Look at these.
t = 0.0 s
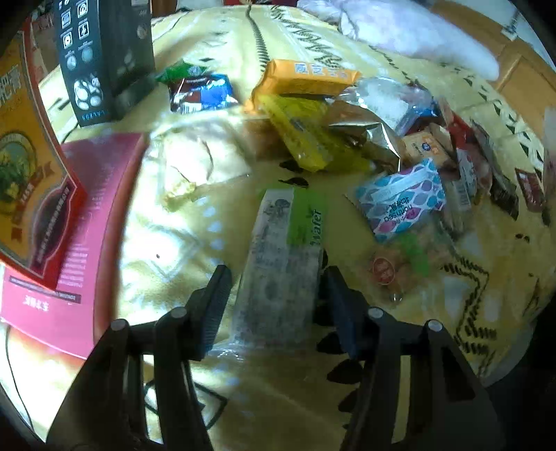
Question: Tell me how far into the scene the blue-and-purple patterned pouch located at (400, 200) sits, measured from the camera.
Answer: Measured from the camera, the blue-and-purple patterned pouch located at (400, 200) is 12.2 centimeters away.

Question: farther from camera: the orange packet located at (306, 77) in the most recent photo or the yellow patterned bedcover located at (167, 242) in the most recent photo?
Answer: Of the orange packet located at (306, 77) in the most recent photo and the yellow patterned bedcover located at (167, 242) in the most recent photo, the one farther from the camera is the orange packet.

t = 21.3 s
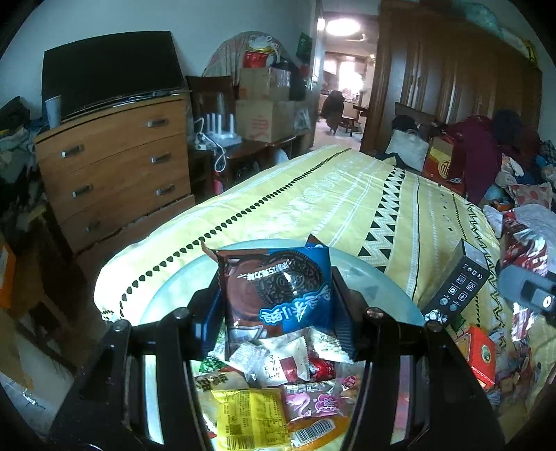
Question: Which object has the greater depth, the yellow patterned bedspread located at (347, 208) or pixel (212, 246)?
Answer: For the yellow patterned bedspread located at (347, 208) versus pixel (212, 246), the deeper object is the yellow patterned bedspread located at (347, 208).

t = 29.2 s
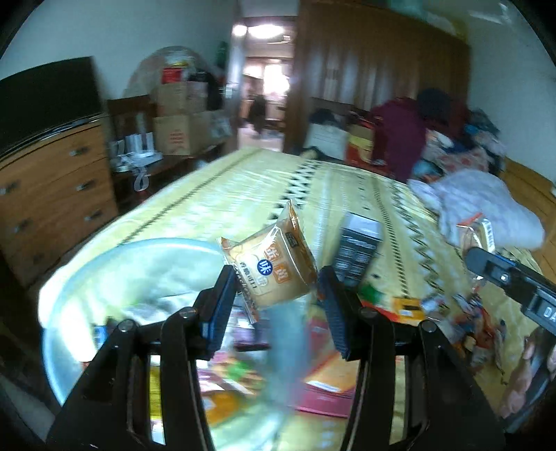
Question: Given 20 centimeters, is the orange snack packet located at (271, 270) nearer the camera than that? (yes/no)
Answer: yes

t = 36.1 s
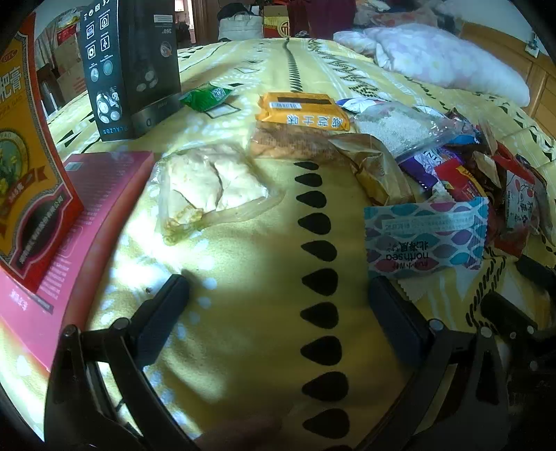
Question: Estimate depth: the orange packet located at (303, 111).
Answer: In this image, the depth of the orange packet located at (303, 111) is roughly 18.2 centimeters.

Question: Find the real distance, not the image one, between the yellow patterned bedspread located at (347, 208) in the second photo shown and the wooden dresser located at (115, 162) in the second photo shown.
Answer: The distance separating the yellow patterned bedspread located at (347, 208) in the second photo shown and the wooden dresser located at (115, 162) in the second photo shown is roughly 95.8 centimeters.

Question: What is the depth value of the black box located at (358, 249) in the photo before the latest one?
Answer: The distance from the camera to the black box located at (358, 249) in the photo before the latest one is 33.8 centimeters.

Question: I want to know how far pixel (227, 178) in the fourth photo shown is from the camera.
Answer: The distance from the camera to pixel (227, 178) in the fourth photo shown is 13.2 centimeters.

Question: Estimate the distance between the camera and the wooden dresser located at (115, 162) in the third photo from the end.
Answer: The wooden dresser located at (115, 162) in the third photo from the end is at a depth of 71.9 centimeters.

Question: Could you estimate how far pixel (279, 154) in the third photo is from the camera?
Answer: The range from the camera to pixel (279, 154) in the third photo is 127.2 centimeters.

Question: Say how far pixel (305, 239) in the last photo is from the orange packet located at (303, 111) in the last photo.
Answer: Pixel (305, 239) in the last photo and the orange packet located at (303, 111) in the last photo are 13.5 centimeters apart.

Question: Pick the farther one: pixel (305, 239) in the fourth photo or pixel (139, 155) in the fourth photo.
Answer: Depth comparison of pixel (305, 239) in the fourth photo and pixel (139, 155) in the fourth photo: the farther is pixel (139, 155) in the fourth photo.

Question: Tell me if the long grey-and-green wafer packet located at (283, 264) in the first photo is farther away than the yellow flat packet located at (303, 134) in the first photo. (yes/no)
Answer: no

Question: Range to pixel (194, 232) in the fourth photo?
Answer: The range from the camera to pixel (194, 232) in the fourth photo is 11.0 centimeters.

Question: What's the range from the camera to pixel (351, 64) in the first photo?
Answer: Pixel (351, 64) in the first photo lies at roughly 30.7 centimeters from the camera.

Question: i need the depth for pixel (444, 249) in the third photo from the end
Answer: From where the picture was taken, pixel (444, 249) in the third photo from the end is about 54.5 centimeters away.

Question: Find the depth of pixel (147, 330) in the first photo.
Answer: The distance from the camera to pixel (147, 330) in the first photo is 6.1 centimeters.

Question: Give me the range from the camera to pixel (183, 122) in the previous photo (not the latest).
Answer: The photo places pixel (183, 122) in the previous photo (not the latest) at a depth of 135.7 centimeters.

